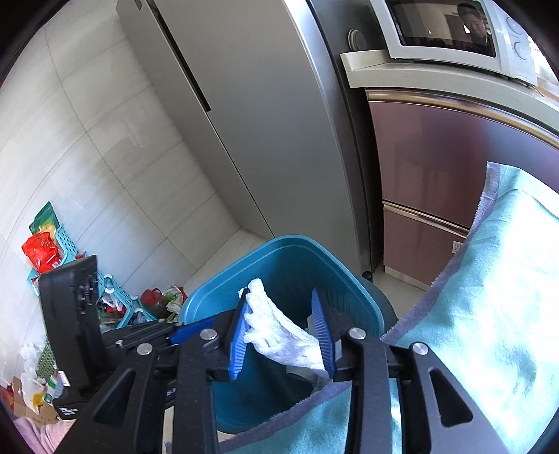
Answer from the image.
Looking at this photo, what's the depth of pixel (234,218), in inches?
Around 56.0 in.
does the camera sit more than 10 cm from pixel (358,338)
no
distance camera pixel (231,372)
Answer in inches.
2.5 in.
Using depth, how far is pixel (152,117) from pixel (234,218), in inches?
Around 33.4 in, point to point.
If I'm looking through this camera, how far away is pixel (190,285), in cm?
Estimated at 130.5 cm.
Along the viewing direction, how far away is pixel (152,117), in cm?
Estimated at 83.9 cm.
